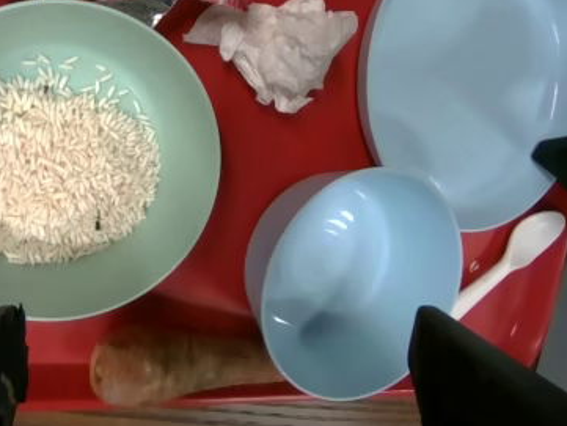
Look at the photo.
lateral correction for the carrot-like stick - Left.
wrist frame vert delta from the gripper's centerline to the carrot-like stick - Down by 10.9cm.
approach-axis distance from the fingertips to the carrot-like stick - 8.7cm.
